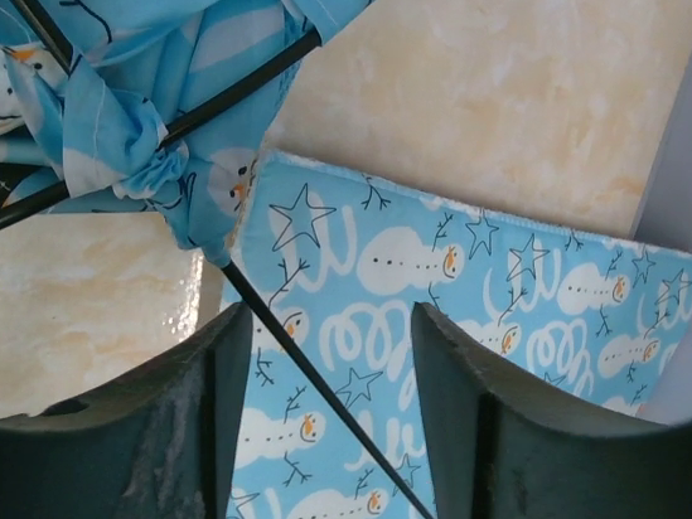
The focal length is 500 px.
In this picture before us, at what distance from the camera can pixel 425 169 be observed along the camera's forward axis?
24.8 cm

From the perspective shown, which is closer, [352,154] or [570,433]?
[570,433]

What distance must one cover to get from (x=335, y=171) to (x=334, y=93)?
3.9 centimetres

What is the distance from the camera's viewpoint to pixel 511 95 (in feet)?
0.842

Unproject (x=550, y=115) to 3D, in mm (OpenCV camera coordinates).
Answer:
(114, -80, 272)

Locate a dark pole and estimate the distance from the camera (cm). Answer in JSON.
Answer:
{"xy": [320, 387], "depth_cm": 23.5}

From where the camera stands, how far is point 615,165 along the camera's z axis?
0.306 meters

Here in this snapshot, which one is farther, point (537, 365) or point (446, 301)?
point (537, 365)

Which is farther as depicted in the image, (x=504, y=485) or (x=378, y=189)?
(x=378, y=189)

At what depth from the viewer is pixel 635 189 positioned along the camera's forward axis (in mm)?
321

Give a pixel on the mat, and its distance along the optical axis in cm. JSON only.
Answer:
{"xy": [473, 280], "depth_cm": 26.0}

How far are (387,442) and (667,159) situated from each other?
26.0 cm

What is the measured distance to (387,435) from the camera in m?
0.267

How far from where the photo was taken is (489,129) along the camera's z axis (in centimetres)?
25.7

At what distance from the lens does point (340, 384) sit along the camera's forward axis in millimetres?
241

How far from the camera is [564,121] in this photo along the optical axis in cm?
27.8

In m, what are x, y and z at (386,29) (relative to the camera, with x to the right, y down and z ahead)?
(0.018, -0.103, 0.218)

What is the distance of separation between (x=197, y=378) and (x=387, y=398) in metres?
0.181

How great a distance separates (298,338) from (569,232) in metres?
0.171
